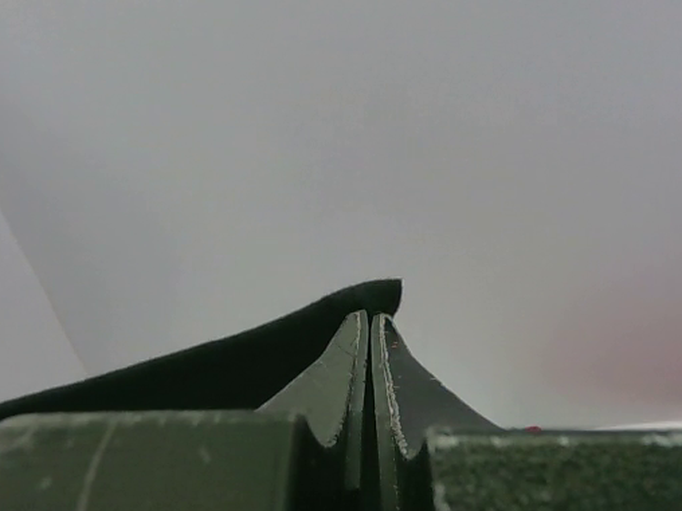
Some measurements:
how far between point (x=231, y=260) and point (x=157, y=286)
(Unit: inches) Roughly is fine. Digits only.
6

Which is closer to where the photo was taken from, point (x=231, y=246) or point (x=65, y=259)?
point (x=231, y=246)

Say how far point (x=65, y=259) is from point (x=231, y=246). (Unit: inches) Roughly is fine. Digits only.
13

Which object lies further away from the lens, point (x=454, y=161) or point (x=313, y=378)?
point (x=454, y=161)

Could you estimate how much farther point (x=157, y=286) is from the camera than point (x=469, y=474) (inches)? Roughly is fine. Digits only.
34

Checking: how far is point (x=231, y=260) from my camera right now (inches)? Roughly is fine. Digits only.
32

